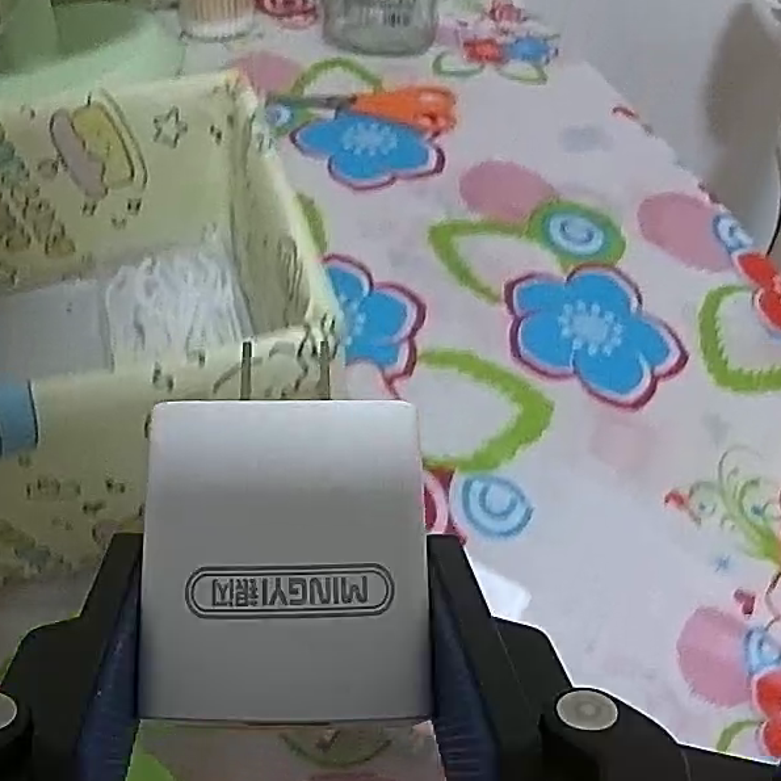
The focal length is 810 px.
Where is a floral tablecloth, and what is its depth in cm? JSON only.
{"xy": [620, 453], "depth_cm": 29.4}
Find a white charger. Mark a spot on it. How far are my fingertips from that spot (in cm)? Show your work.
Where the fingertips would meet: pixel (290, 576), depth ≈ 12.9 cm
White charger: pixel (285, 558), depth ≈ 10.4 cm
Ahead = object depth - fingertip depth = 10.4 - 12.9 = -2.5 cm
Right of the fingertips ≈ -0.1 cm
Down from the fingertips ≈ -1.0 cm
Total distance = √(ahead² + right² + down²) = √((-2.5)² + (-0.1)² + (-1.0)²) = 2.7 cm
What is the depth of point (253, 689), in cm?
9.7
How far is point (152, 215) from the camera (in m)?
0.337
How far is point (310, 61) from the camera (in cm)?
51.1
